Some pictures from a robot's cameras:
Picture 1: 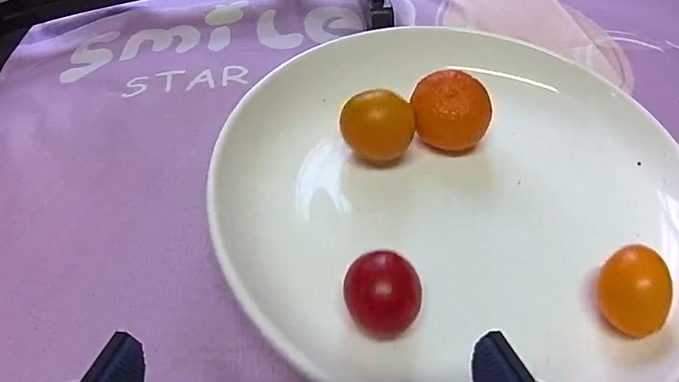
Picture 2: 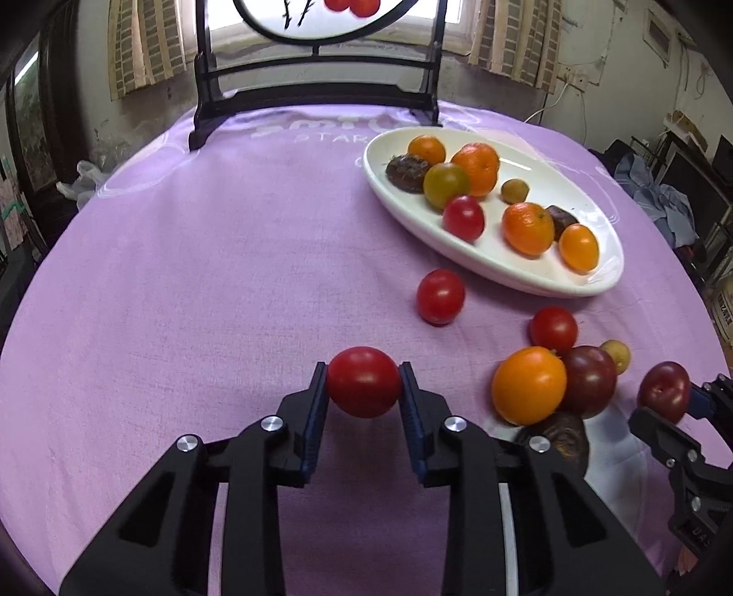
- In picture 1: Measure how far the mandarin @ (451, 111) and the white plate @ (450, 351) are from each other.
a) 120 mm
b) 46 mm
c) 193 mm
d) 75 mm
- a) 120 mm
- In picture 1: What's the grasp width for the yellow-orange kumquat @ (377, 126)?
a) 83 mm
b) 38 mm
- b) 38 mm
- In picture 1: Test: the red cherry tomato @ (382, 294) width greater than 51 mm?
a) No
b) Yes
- a) No
